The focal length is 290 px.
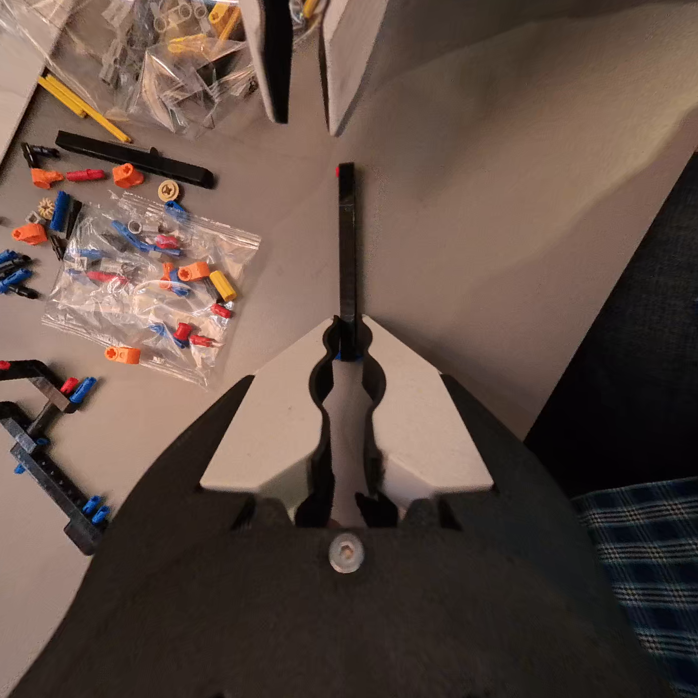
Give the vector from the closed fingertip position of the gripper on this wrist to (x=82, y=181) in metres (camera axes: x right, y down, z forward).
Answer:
(-0.163, -0.087, 0.027)

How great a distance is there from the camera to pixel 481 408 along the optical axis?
0.08 meters

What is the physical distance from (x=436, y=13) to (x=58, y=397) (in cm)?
29.4

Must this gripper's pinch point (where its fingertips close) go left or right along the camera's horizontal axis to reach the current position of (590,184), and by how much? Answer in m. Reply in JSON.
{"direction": "right", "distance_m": 0.116}

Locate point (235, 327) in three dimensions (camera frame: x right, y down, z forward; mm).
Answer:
(-63, -12, 163)

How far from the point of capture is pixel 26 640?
0.565ft

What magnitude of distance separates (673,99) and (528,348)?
13.3 cm

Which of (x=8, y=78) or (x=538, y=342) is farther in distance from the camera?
(x=8, y=78)

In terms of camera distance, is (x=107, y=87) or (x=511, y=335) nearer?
(x=511, y=335)

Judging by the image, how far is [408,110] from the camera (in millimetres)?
154

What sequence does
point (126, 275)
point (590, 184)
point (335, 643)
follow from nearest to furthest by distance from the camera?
point (335, 643) → point (590, 184) → point (126, 275)

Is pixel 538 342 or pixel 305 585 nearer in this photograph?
pixel 305 585

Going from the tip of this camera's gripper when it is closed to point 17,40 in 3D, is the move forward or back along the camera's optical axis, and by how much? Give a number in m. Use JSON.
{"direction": "forward", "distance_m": 0.033}

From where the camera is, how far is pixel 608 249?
13.9cm

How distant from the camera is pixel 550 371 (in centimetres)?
14.0

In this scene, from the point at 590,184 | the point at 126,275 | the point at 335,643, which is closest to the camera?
the point at 335,643

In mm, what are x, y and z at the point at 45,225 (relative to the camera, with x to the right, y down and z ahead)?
(-188, -76, 181)

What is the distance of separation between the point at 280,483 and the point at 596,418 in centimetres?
23.2

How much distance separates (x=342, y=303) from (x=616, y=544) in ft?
0.75

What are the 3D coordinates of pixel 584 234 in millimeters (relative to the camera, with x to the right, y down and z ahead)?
(113, -55, 140)

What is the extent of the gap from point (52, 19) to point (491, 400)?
343mm

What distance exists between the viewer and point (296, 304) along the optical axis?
0.521 ft

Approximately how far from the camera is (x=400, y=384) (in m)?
0.09

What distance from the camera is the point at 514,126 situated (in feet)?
0.48

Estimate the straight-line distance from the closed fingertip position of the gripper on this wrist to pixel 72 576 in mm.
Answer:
219

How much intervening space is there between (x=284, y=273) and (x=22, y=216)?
177 millimetres

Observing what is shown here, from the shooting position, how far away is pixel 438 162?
151mm
